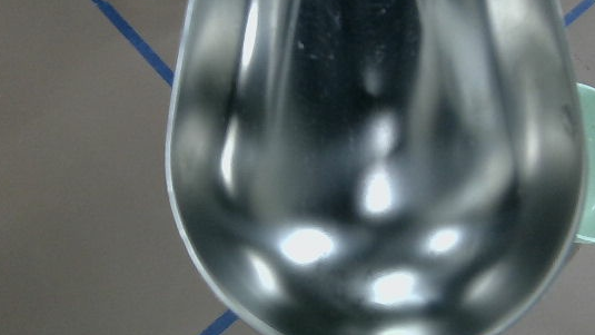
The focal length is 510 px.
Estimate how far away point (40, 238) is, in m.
0.348
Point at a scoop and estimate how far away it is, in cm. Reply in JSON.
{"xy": [376, 165], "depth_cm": 14.6}
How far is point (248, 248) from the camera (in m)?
0.138
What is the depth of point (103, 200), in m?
0.364
